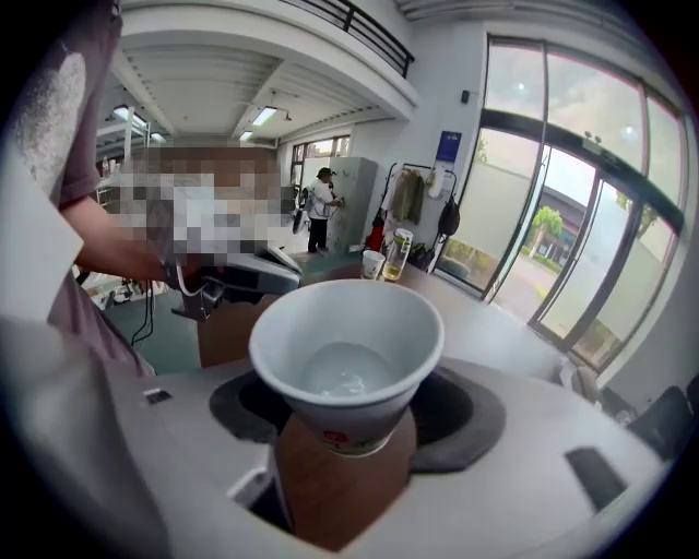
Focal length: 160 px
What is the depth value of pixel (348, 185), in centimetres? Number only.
282

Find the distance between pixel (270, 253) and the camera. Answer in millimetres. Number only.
182

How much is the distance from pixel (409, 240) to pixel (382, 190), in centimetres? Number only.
271

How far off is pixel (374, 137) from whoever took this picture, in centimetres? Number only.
261

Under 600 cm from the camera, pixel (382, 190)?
Yes.

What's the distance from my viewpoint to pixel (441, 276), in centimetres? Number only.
261

